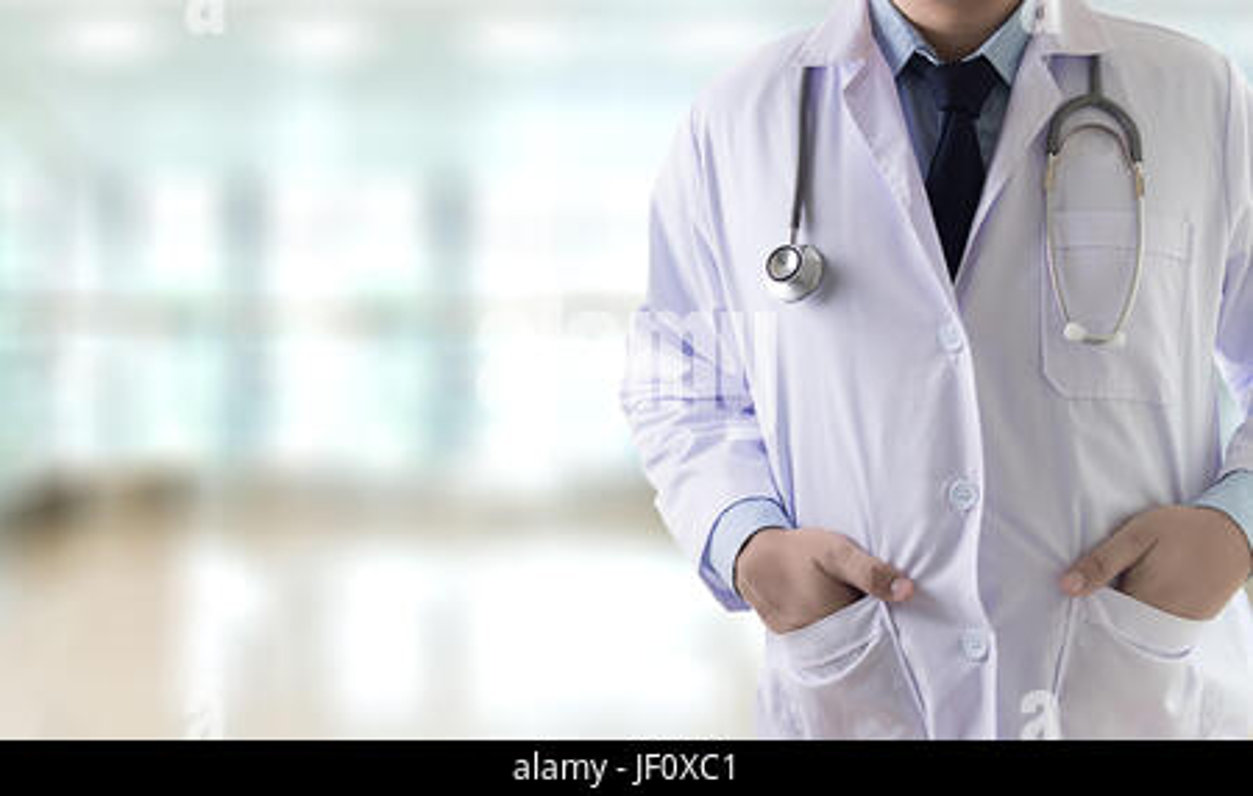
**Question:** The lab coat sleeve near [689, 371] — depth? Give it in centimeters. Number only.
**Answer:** 152.5

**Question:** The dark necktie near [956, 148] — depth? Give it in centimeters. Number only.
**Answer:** 140.4

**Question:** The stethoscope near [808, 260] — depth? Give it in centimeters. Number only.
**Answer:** 137.4

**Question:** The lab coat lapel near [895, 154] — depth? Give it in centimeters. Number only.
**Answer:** 139.6

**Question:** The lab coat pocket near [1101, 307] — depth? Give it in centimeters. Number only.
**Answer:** 135.1

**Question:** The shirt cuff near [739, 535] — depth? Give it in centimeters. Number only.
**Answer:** 143.0

